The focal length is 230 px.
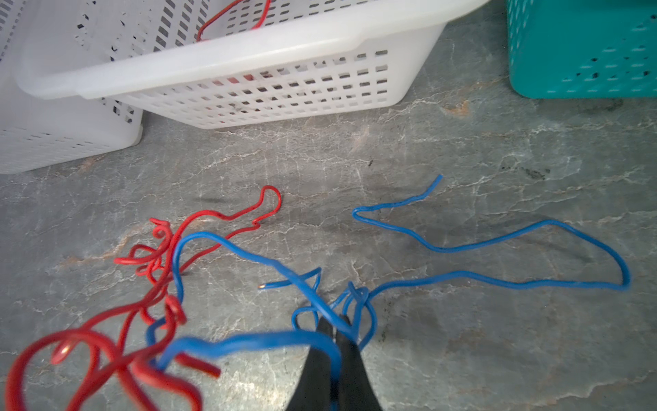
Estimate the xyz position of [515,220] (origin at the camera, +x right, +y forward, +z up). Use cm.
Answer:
(11.8, 14.9, -1.4)

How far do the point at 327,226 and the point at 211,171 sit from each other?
123 mm

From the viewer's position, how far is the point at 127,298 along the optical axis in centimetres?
20.1

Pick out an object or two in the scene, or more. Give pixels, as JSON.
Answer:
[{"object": "blue cable", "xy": [444, 250]}]

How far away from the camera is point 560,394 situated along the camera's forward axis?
12.4 cm

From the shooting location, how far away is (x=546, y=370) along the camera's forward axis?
128 millimetres

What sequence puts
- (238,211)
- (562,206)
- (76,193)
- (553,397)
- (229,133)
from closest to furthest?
(553,397) < (562,206) < (238,211) < (229,133) < (76,193)

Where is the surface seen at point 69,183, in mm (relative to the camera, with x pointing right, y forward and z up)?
(-292, 256, 14)

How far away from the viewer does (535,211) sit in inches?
5.82

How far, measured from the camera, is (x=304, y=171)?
193 millimetres

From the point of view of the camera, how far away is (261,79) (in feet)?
0.431

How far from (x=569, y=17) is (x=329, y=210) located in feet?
0.512

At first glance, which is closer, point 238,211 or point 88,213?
point 238,211

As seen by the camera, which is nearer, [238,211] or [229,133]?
[238,211]

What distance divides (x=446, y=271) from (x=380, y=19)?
137mm

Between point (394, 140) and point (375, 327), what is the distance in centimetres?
12.6

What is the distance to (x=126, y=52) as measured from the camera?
177mm

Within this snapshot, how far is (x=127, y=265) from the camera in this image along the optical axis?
209 mm
